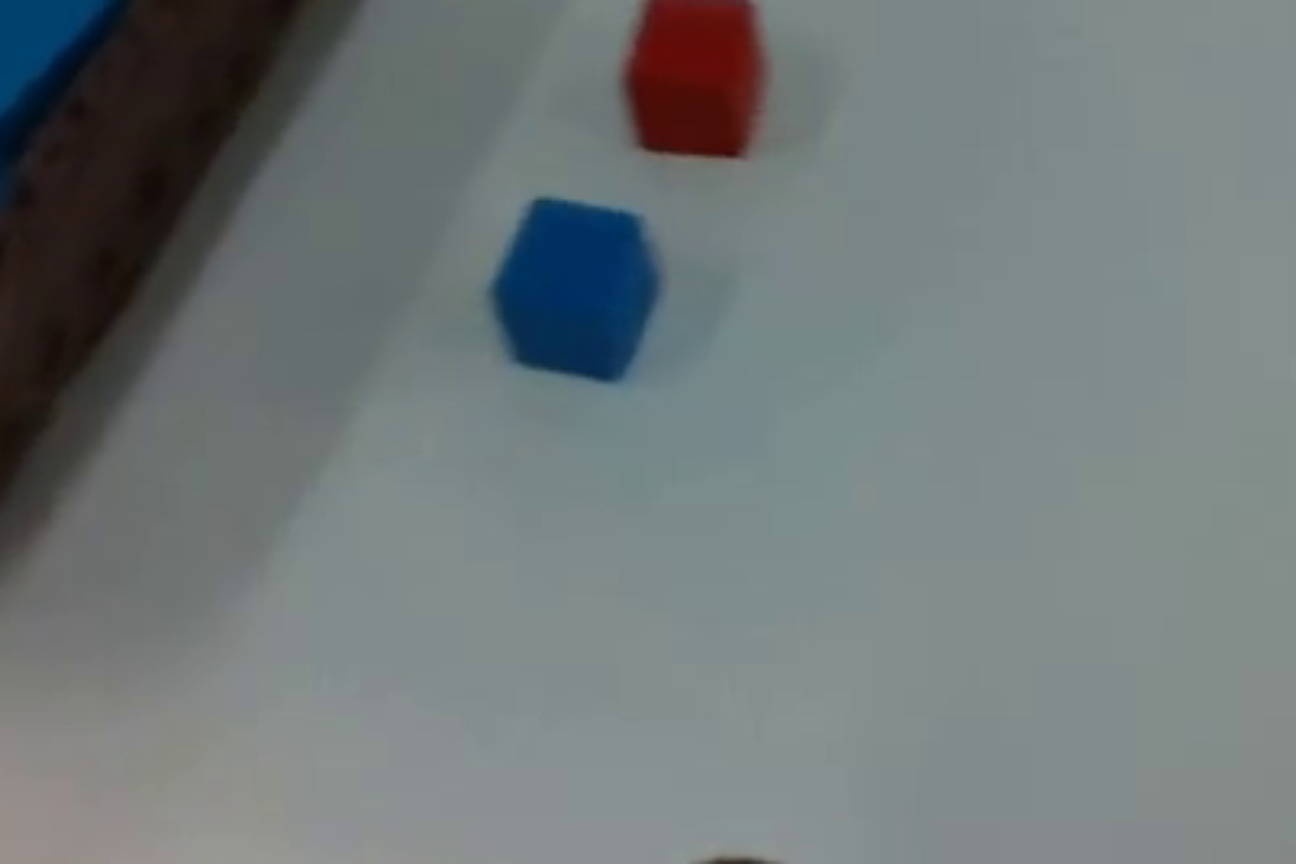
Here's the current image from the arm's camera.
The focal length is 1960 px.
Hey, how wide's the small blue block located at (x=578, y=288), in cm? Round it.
~4 cm
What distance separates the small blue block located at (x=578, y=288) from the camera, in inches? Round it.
~18 in
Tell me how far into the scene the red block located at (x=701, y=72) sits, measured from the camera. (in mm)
~495 mm
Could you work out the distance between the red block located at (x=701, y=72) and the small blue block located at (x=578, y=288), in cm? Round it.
~7 cm
